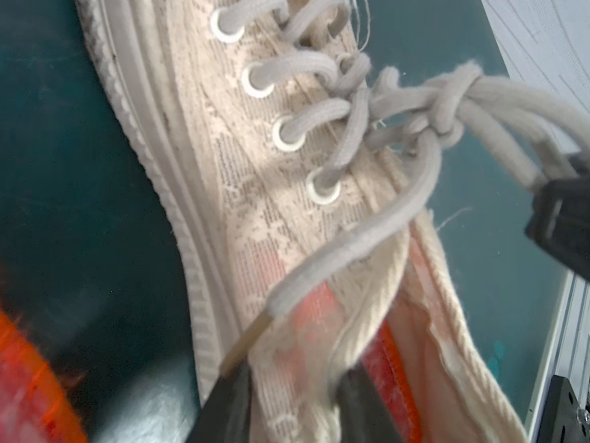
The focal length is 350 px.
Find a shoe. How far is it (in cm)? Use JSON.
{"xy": [231, 64], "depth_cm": 10.6}
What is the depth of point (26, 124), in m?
0.10
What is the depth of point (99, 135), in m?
0.12
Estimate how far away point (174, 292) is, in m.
0.12
